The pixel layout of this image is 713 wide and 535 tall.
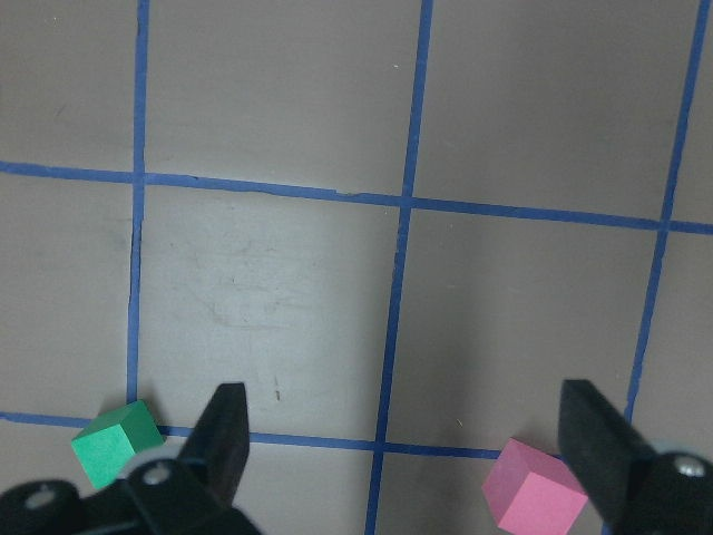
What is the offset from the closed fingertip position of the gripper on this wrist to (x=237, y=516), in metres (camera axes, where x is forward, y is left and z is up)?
(-0.079, 0.031, 0.000)

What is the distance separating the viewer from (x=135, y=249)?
471mm

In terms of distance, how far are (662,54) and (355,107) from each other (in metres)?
0.272

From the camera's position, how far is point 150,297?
1.569 feet

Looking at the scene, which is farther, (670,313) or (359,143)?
(670,313)

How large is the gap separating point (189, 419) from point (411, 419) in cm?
21.3

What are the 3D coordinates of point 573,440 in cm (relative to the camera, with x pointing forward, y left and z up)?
(13.5, -5.4, -4.5)

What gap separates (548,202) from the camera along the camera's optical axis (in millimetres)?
473

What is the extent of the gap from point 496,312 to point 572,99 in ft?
0.661

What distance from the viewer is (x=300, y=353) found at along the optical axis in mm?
490

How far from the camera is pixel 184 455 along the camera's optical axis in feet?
0.360

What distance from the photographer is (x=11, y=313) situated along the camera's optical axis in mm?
478

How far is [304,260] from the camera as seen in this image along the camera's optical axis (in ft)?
1.562

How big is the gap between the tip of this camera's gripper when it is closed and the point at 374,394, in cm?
34.9

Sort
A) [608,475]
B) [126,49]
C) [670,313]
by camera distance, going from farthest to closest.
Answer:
[670,313]
[126,49]
[608,475]

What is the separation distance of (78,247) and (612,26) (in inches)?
20.09

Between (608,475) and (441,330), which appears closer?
(608,475)

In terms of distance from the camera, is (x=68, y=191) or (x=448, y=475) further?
(x=448, y=475)

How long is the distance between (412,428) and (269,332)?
16.7 cm

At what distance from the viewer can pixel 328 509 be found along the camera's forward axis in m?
0.517

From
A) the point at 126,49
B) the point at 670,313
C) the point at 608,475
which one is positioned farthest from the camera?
the point at 670,313

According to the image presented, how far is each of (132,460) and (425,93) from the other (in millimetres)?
406

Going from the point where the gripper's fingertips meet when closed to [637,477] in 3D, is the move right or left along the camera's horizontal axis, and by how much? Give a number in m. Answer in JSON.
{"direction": "right", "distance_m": 0.044}

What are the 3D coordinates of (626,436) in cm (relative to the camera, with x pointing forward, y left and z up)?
(11.1, -5.6, -3.7)

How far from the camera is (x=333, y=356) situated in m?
0.491

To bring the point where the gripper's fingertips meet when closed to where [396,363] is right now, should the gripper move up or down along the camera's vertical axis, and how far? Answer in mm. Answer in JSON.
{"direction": "down", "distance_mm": 54}

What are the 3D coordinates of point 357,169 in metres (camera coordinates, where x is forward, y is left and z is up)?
(0.464, 0.008, 0.085)
